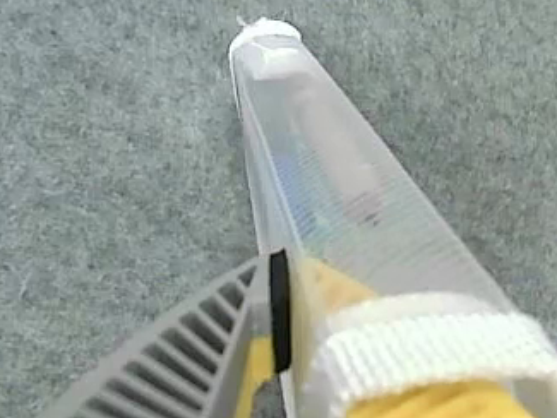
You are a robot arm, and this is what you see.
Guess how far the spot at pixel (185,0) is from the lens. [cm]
That's 30.2 centimeters.
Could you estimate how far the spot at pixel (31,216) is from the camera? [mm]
I'd estimate 284 millimeters.
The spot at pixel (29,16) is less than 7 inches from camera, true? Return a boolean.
False
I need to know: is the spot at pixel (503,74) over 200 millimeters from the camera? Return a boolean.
True
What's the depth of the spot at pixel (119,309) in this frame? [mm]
Roughly 297 millimeters from the viewpoint.
